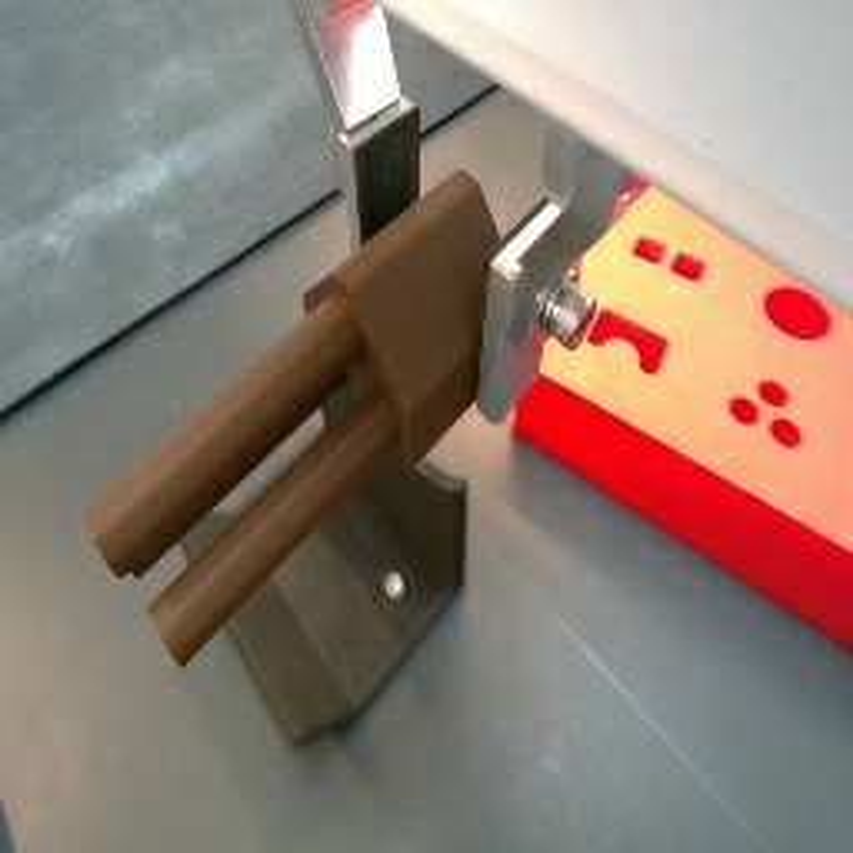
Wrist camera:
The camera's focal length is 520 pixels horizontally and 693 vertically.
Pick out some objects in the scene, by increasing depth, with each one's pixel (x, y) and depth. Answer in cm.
dark metal bracket: [318, 641]; 26.6 cm
red box: [711, 391]; 27.5 cm

